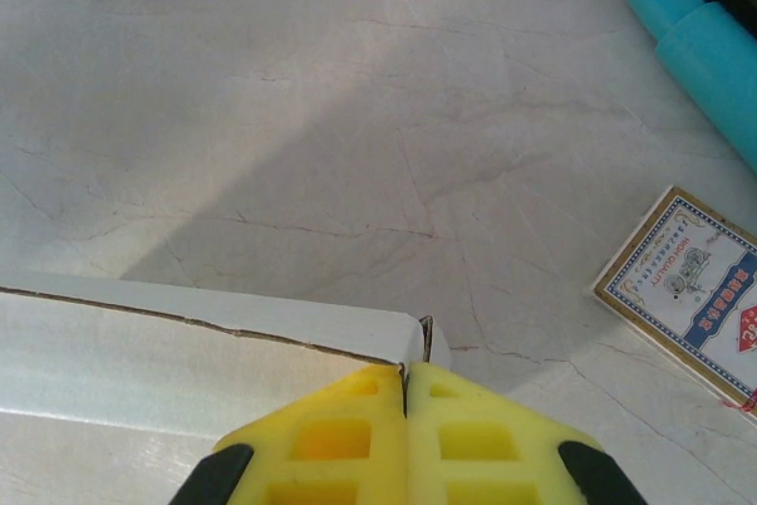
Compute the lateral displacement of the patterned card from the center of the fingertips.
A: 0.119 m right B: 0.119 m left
A
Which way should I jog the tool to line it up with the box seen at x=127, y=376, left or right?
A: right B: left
B
